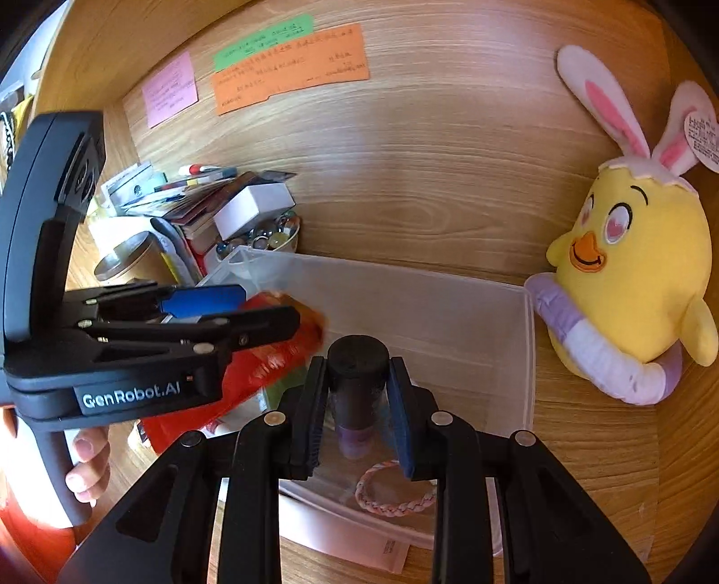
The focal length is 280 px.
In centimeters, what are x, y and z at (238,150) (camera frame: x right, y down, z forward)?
(-15.3, -19.5, 30.7)

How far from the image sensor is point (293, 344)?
14.9 centimetres

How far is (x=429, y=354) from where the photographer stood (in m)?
0.225

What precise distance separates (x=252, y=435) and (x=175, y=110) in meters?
0.452

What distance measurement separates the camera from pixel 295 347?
0.491ft

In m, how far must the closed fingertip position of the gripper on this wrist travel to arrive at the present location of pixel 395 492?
0.093

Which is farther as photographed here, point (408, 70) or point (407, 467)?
point (408, 70)

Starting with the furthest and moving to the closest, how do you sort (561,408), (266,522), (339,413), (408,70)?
1. (408,70)
2. (561,408)
3. (339,413)
4. (266,522)

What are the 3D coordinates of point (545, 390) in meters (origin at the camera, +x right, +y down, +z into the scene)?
(0.155, 0.074, 0.177)

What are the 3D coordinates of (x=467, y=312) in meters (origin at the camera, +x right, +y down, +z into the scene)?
(0.084, 0.011, 0.194)

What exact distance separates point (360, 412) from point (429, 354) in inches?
4.77

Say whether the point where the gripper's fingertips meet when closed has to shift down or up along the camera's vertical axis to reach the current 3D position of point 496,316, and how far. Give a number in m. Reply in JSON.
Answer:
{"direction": "up", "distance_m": 0.023}

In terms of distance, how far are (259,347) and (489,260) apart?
0.260 meters

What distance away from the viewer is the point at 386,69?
191mm

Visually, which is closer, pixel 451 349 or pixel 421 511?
pixel 421 511

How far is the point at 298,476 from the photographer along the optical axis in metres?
0.064

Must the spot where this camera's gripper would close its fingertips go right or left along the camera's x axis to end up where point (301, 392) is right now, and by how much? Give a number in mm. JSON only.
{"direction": "left", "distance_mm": 20}

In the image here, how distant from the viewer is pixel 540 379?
18.4cm

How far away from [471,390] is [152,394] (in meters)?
0.204

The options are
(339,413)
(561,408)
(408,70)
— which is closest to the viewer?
(339,413)

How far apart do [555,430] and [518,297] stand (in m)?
0.109

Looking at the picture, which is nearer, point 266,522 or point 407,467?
point 266,522

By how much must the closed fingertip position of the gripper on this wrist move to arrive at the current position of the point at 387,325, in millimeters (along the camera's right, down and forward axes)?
(28, -13, 112)

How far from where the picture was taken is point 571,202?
0.200 meters

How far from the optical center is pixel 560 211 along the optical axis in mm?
212

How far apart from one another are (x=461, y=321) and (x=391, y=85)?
0.725 ft

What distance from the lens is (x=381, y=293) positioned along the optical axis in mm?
216
